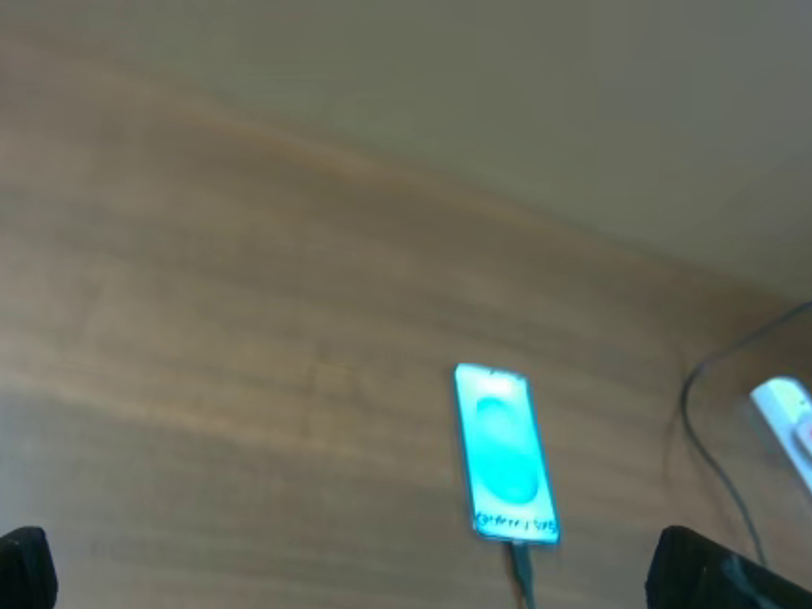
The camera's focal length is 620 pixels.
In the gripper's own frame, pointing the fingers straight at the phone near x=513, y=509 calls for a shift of 11.2 cm right and 22.9 cm down.
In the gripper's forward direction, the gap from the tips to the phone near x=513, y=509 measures 27.1 cm.
